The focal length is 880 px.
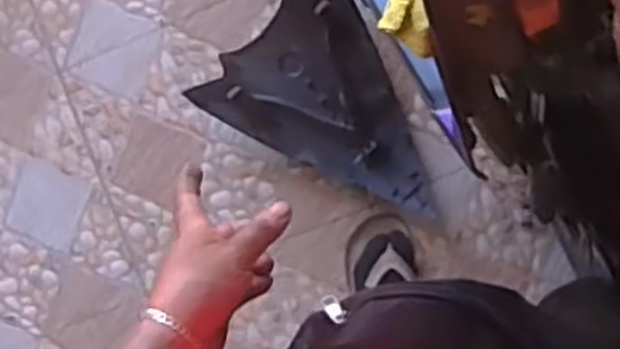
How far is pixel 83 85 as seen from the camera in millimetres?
1464

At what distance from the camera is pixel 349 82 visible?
1.367 meters

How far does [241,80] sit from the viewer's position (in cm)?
136.3

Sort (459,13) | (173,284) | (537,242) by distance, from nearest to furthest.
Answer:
(173,284)
(459,13)
(537,242)

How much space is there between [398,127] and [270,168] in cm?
21.9

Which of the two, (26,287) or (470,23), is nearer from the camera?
(470,23)

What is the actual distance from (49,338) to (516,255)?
783 millimetres

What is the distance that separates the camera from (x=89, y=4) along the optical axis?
145.9cm

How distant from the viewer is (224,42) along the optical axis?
1.443 meters

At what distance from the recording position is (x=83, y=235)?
4.820 feet

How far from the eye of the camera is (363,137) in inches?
54.55

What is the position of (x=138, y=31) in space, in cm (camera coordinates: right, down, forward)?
(-28.3, -23.5, 145.3)

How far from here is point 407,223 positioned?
140.5 cm

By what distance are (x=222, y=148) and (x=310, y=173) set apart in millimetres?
151

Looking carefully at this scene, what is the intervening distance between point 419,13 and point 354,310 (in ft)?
0.721

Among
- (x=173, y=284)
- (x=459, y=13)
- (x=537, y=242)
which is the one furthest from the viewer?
(x=537, y=242)

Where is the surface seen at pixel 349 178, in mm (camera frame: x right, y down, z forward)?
(63, 6, 1398)

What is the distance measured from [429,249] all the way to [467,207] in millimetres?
91

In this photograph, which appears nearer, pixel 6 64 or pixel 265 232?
pixel 265 232

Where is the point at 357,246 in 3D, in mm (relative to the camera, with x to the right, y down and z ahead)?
(75, 114, 1385)

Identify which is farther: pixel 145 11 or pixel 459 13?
pixel 145 11

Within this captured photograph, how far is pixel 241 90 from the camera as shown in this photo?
53.52 inches
